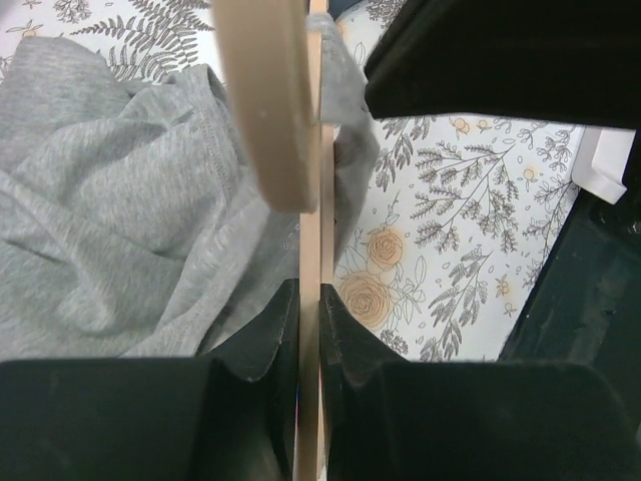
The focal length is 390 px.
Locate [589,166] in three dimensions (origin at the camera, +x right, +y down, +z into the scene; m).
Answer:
(0.215, -0.060, 0.302)

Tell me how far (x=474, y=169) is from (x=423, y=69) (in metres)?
0.233

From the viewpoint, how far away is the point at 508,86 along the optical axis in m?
0.093

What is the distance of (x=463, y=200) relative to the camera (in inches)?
11.81

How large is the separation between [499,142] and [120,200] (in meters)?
0.279

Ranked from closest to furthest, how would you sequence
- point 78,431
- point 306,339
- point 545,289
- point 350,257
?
point 78,431 → point 306,339 → point 350,257 → point 545,289

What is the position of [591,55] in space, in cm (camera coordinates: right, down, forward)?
(5.8, -3.9, 8.0)

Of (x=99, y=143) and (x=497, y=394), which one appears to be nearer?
(x=497, y=394)

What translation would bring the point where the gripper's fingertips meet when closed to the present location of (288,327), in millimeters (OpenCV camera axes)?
(-5, 4, -44)

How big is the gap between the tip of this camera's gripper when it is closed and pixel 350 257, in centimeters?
13.1

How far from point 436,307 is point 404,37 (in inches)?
8.58

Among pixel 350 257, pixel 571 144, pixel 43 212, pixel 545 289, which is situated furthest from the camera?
pixel 571 144

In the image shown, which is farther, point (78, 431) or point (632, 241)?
point (632, 241)

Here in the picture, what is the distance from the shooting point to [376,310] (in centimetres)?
27.5

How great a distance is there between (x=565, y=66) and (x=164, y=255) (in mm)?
205

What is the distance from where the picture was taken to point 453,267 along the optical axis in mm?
290

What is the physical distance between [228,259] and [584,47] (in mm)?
174

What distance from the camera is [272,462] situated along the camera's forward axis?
0.245ft

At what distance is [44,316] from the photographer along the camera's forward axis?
7.90 inches

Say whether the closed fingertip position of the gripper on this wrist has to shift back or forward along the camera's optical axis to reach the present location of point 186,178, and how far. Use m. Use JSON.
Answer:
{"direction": "forward", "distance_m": 0.061}

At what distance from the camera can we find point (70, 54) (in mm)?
214

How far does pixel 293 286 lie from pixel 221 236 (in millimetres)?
91

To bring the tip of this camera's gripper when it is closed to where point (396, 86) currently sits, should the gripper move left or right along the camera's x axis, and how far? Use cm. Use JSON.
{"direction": "right", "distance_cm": 2.3}

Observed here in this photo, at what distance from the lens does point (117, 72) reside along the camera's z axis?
0.882 feet

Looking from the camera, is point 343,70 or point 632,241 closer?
point 343,70

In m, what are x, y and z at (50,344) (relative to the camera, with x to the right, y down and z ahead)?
(-0.136, 0.052, 0.201)

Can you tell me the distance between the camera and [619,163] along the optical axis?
30.8cm
